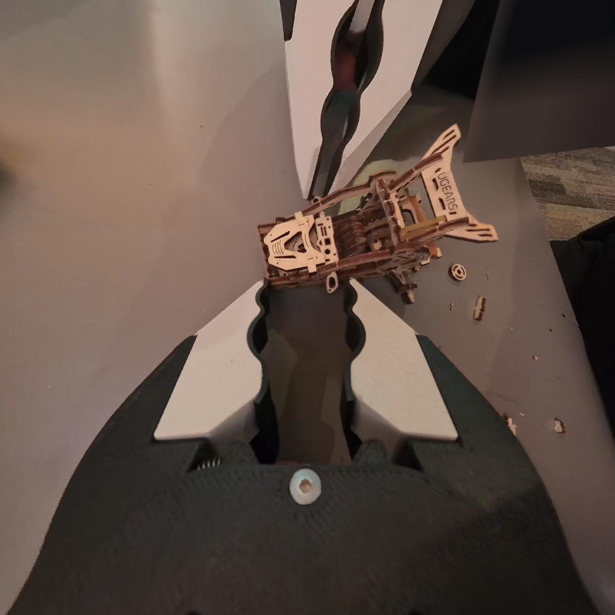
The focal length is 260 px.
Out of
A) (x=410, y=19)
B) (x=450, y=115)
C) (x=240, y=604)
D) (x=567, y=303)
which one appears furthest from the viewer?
(x=450, y=115)

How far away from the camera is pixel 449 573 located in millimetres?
39

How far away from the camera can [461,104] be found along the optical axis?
25.5 centimetres

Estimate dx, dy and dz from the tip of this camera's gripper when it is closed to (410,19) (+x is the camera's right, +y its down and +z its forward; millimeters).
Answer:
(46, -112, -38)

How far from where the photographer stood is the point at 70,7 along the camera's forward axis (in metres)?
0.17

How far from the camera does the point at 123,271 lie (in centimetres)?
13.7

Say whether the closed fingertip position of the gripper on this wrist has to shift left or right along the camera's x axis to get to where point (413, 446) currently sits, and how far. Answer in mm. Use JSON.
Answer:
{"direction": "right", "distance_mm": 24}

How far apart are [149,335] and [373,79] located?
0.541ft

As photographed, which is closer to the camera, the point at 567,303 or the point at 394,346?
the point at 394,346

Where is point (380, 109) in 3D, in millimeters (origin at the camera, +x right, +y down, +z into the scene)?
(35, -96, 124)

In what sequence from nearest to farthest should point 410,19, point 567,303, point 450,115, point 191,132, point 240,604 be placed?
point 240,604 < point 410,19 < point 191,132 < point 567,303 < point 450,115

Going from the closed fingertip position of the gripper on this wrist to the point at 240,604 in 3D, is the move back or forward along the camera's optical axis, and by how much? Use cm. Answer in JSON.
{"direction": "back", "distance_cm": 11.5}

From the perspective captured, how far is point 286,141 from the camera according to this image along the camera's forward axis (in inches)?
7.37

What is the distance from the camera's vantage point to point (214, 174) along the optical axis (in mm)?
165

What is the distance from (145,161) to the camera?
6.13 inches

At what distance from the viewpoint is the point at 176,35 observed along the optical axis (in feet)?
0.61

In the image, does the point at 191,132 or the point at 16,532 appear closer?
the point at 16,532

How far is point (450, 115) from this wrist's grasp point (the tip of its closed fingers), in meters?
0.23

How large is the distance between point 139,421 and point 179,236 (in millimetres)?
114

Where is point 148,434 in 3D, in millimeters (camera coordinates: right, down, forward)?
(-38, 30, 62)

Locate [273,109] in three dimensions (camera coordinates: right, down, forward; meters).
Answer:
(-0.025, -0.147, 0.192)

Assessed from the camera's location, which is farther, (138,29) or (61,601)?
(138,29)

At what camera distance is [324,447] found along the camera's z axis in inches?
5.52

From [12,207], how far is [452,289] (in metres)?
0.27

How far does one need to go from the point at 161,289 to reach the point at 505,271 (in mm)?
252

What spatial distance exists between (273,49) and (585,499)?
400 mm

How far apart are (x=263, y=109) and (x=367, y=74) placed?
0.298 feet
